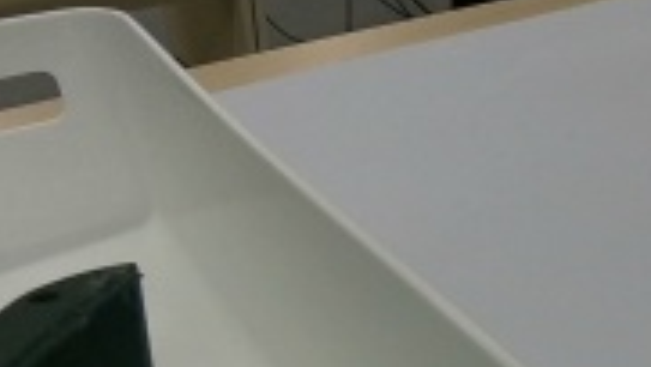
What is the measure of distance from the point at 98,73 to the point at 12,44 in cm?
3.1

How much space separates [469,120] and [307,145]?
0.309ft

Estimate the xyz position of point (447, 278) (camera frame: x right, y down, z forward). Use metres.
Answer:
(0.050, 0.039, 0.317)

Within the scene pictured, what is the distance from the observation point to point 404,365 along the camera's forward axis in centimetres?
17.9

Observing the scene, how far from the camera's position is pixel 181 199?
31.5 centimetres

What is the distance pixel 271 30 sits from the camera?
6.189 feet

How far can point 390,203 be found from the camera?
0.37m

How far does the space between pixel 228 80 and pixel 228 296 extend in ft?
0.97

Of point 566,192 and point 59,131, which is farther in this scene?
point 566,192

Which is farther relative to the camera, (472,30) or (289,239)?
(472,30)

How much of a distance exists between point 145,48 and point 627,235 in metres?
0.21

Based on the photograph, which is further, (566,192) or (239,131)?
(566,192)

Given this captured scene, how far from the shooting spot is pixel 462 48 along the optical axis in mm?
549

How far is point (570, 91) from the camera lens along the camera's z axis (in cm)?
47.6

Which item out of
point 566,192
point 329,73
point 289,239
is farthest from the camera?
point 329,73

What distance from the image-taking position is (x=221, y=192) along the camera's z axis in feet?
0.87

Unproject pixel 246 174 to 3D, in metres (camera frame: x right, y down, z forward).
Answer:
(-0.022, -0.002, 0.235)

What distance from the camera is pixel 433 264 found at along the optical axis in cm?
32.7

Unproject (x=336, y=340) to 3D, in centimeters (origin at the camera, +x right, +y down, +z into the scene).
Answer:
(0.3, 4.2, 21.3)

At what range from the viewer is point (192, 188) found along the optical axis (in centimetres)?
29.6

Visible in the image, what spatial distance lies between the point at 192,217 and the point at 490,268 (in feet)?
0.40

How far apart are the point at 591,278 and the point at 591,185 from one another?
0.266 feet

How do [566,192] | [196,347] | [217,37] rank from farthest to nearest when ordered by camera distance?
[217,37], [566,192], [196,347]
